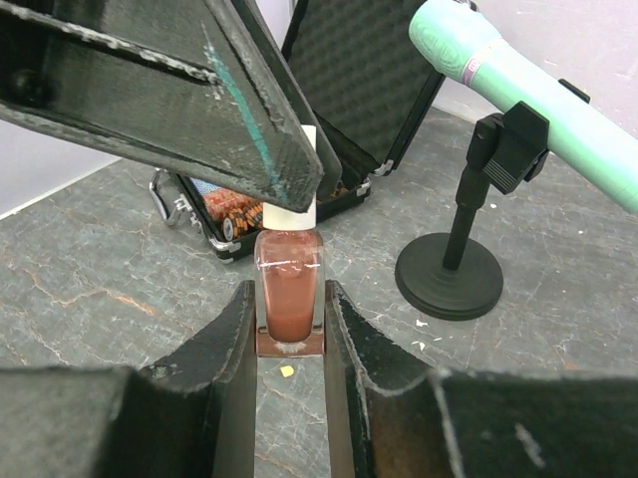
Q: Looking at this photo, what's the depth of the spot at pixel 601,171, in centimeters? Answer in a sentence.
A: The spot at pixel 601,171 sits 26.1cm from the camera.
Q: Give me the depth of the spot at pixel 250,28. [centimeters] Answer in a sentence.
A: The spot at pixel 250,28 sits 13.2cm from the camera.
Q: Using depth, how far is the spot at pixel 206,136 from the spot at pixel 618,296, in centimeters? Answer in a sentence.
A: Measured in 3D, the distance from the spot at pixel 206,136 to the spot at pixel 618,296 is 48.3cm.
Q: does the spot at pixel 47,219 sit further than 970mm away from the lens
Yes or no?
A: no
